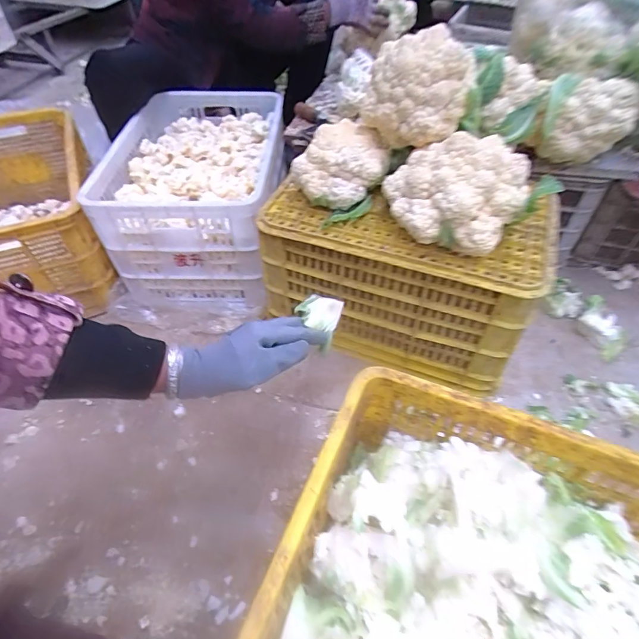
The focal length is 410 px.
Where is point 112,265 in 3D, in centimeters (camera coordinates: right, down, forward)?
(-46.2, -12.1, 92.4)

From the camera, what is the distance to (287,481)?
730 millimetres

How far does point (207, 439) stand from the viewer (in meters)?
0.781

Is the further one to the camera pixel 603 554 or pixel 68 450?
pixel 68 450

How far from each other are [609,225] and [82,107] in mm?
1964

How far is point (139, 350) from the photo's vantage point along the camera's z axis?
1.406 ft

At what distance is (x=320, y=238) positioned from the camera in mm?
727

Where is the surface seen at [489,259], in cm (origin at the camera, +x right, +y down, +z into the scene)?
(28.5, -10.0, 69.6)

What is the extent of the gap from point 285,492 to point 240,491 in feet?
0.260

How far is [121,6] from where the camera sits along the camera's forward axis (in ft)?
6.945

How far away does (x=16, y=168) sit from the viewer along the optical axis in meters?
1.162

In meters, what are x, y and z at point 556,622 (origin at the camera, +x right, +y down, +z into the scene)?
(0.263, 0.337, 0.462)

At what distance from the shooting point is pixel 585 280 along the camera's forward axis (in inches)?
43.33

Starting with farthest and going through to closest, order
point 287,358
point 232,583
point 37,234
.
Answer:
point 37,234 > point 232,583 > point 287,358

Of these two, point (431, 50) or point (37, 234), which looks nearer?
point (431, 50)

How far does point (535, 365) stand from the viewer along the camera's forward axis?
2.963 ft

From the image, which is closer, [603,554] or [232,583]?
[603,554]

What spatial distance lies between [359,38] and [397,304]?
2.503ft

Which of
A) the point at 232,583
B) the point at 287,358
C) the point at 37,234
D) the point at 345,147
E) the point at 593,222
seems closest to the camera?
the point at 287,358

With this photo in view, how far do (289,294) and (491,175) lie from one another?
0.433m

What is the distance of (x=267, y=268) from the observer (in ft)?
2.723

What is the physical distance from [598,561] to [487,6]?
7.683 feet

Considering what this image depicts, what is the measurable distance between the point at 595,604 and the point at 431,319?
443 mm
